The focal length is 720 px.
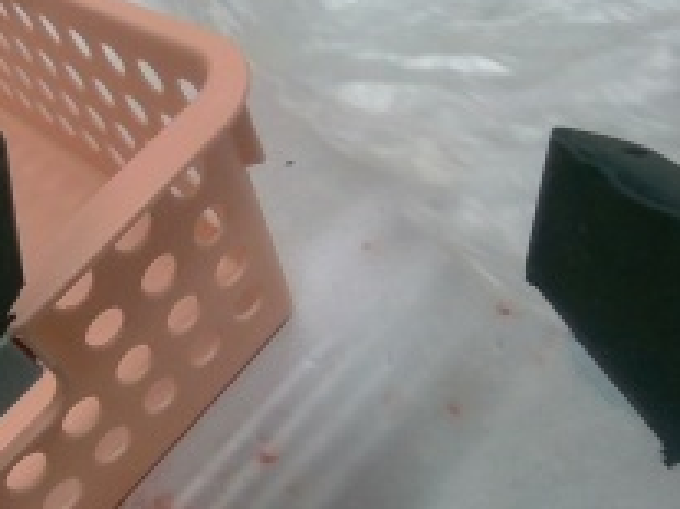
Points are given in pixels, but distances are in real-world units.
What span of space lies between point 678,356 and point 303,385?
108 mm

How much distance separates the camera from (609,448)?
0.160 m

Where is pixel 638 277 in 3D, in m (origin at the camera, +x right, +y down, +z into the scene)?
(0.036, 0.003, 0.092)

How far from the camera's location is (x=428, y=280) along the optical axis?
0.635ft

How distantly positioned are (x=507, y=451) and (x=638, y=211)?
87 millimetres

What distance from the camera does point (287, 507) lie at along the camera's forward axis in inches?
6.46

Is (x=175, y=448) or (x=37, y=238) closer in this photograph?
(x=175, y=448)

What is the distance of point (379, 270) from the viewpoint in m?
0.198

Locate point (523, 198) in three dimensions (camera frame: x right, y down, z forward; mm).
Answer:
(49, -16, 204)

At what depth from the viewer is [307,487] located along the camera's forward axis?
6.53 inches

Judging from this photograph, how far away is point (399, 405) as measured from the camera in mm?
174

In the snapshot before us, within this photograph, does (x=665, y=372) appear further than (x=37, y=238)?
No

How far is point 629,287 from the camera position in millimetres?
94

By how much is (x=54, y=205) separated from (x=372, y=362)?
0.417 feet

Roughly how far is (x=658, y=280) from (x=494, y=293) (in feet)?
0.325

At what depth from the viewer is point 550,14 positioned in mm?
247

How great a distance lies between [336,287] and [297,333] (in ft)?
0.056

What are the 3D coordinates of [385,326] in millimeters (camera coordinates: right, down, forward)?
(11, 18, 187)

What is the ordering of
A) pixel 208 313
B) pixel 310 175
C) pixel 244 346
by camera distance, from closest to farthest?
pixel 208 313 < pixel 244 346 < pixel 310 175

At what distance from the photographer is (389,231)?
8.09 inches

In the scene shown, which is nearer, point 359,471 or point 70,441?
point 70,441

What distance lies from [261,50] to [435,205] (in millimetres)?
105

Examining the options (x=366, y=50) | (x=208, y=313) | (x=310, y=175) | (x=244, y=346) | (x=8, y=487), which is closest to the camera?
(x=8, y=487)
